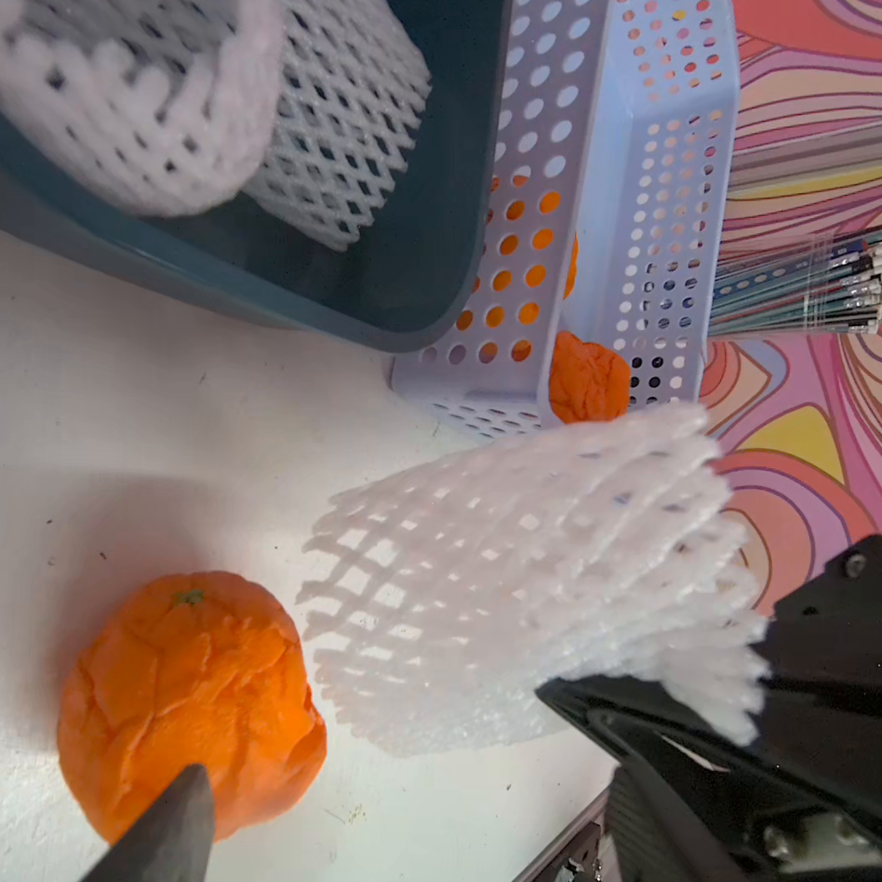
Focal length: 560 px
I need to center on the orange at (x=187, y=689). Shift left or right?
Easy: left.

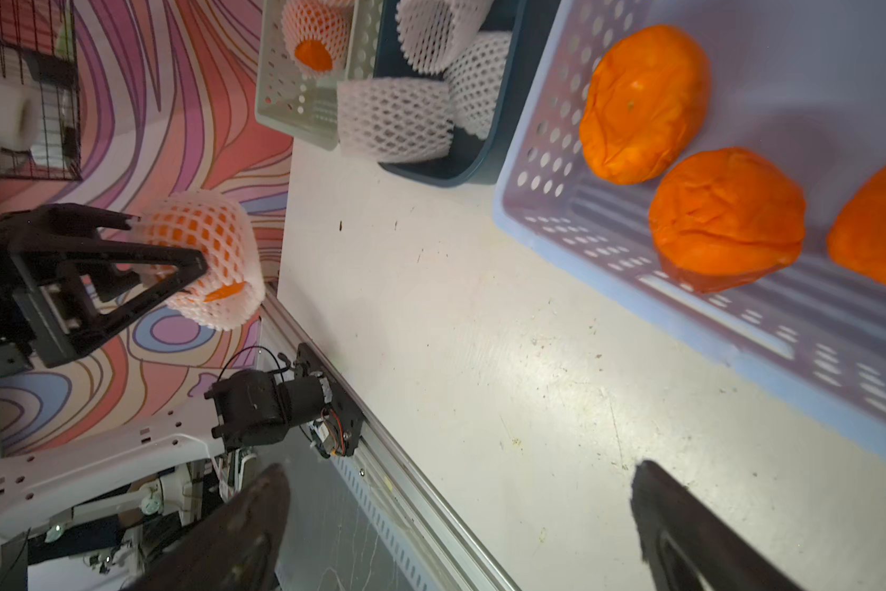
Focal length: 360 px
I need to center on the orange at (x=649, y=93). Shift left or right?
Easy: right.

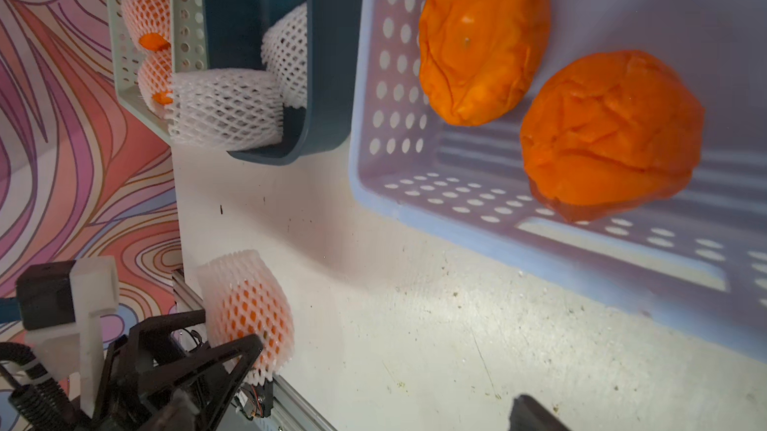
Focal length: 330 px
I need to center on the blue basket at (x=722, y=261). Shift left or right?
Easy: right.

